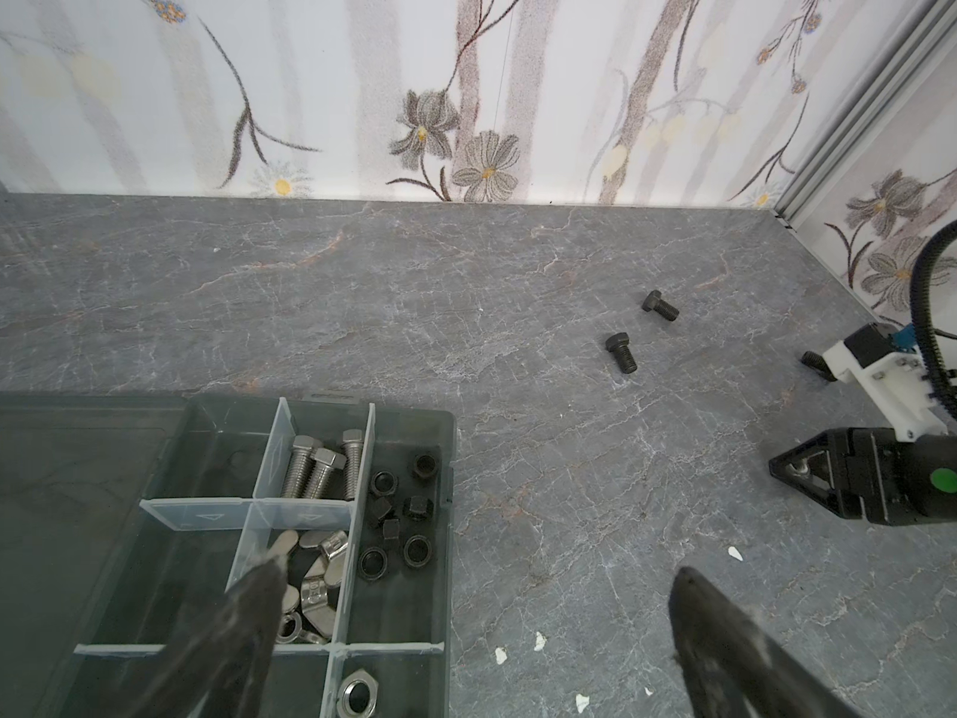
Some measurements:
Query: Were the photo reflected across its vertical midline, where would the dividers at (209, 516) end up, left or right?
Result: right
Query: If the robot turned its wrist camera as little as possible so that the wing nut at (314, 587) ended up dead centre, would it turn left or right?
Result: left
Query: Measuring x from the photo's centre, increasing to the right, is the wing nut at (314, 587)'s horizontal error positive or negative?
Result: negative
